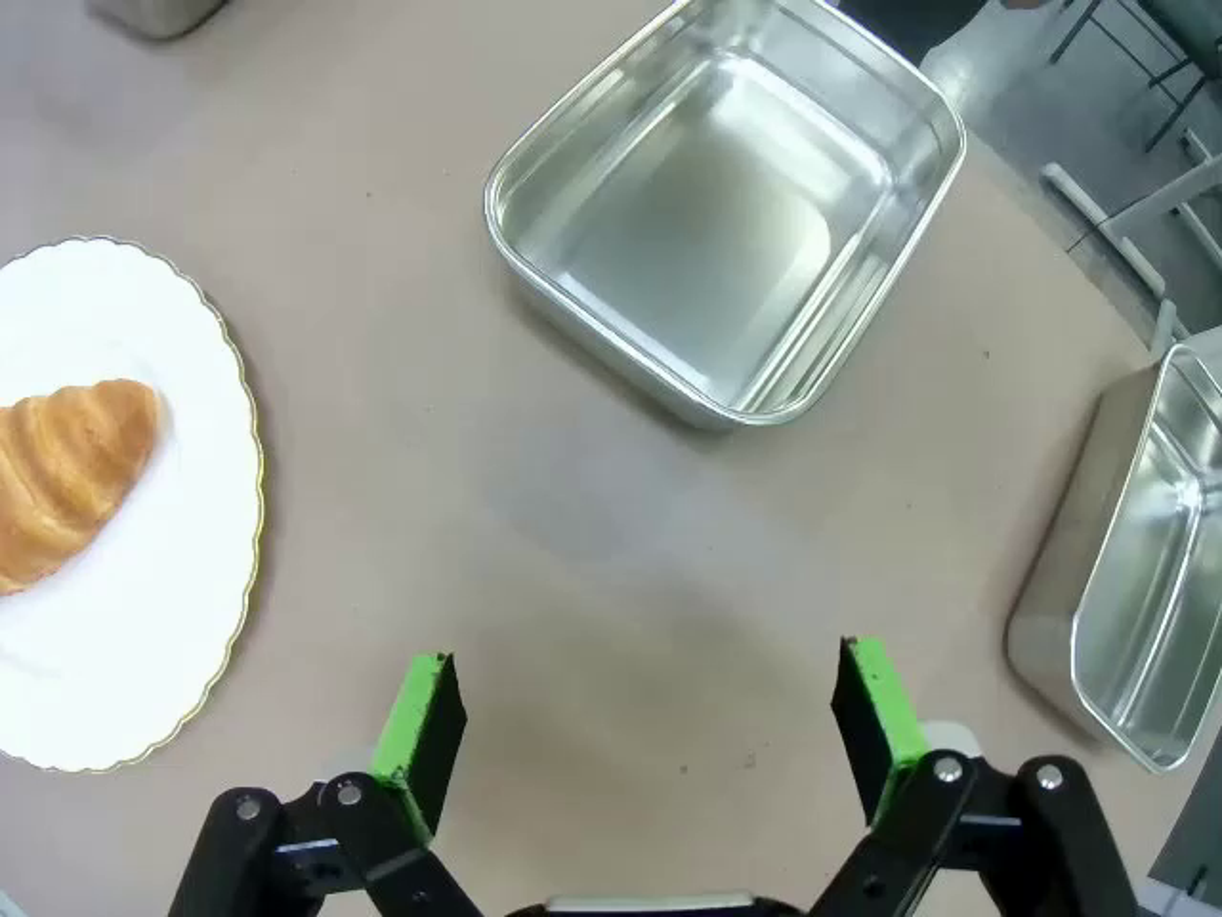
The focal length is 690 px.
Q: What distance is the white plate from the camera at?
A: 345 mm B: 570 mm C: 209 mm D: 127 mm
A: C: 209 mm
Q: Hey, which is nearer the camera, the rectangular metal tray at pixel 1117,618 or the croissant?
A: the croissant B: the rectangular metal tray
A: A: the croissant
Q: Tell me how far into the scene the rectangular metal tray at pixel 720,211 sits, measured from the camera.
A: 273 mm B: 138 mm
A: A: 273 mm
